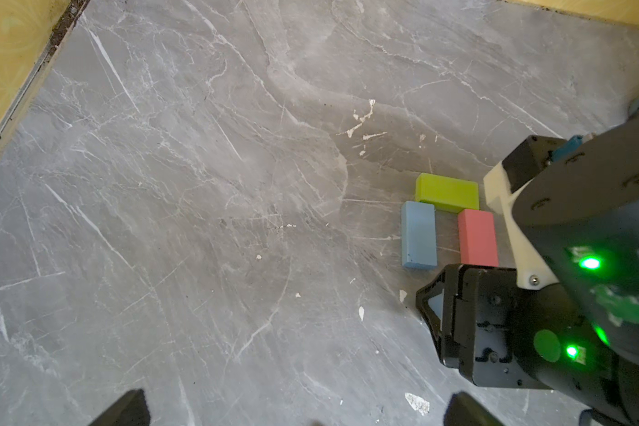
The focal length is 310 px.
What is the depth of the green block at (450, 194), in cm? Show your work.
Actual size ≈ 6.4 cm
Edge pixels: (415, 188), (478, 200)
Size in the image = √((478 − 415)² + (200 − 188)²) = 64 px
Distance = focal length × actual size ÷ size in the image = 310 × 6.4 ÷ 64 = 31.0 cm
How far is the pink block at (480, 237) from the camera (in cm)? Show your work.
Actual size ≈ 3.4 cm
Edge pixels: (459, 239), (495, 236)
Size in the image = √((495 − 459)² + (239 − 236)²) = 36 px
Distance = focal length × actual size ÷ size in the image = 310 × 3.4 ÷ 36 = 29.3 cm
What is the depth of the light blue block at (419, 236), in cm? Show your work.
Actual size ≈ 6.3 cm
Edge pixels: (419, 202), (419, 268)
Size in the image = 268 − 202 = 66 px
Distance = focal length × actual size ÷ size in the image = 310 × 6.3 ÷ 66 = 29.6 cm
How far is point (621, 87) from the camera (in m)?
0.401
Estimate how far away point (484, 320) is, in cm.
18.6
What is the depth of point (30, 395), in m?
0.243
